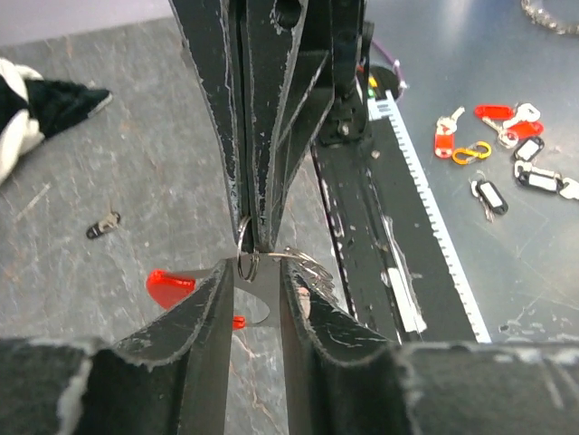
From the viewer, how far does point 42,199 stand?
20.12 inches

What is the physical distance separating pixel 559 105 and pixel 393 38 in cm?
25.4

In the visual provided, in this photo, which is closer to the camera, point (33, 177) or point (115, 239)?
point (115, 239)

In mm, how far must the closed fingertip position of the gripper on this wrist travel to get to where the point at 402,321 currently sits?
311

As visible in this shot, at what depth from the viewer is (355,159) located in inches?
20.45

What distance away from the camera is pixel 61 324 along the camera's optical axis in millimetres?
426

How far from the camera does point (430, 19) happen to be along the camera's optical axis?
2.149ft

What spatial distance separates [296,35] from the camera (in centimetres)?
11.3

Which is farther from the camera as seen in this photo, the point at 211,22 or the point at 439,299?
the point at 439,299

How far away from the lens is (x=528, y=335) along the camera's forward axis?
404mm

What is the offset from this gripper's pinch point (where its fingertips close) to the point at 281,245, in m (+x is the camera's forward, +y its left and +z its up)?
(0.317, -0.003, -0.014)

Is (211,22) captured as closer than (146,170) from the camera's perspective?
Yes

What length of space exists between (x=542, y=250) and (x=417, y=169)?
0.162 metres

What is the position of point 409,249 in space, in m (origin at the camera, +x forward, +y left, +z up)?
(0.454, -0.135, -0.036)

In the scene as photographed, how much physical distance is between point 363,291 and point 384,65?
0.361m

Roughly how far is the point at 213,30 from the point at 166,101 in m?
0.522

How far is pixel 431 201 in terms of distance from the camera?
1.591 ft

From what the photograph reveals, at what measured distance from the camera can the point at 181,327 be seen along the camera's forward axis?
8.4 cm

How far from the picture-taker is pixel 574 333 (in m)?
0.404

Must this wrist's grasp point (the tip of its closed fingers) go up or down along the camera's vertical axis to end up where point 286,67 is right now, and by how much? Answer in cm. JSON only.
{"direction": "up", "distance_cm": 6.4}

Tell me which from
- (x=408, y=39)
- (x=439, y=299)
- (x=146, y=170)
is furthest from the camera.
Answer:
(x=408, y=39)

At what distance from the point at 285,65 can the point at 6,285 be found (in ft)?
1.632

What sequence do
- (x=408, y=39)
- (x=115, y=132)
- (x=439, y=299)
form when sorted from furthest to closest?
(x=408, y=39) > (x=115, y=132) > (x=439, y=299)

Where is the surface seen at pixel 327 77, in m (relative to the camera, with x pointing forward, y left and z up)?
(0.162, -0.015, 0.058)

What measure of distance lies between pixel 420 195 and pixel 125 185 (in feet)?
1.259

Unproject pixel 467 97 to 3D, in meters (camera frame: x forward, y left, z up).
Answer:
(0.566, -0.248, 0.168)

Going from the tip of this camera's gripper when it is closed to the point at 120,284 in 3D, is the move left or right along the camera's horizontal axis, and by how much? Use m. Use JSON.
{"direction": "left", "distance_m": 0.187}
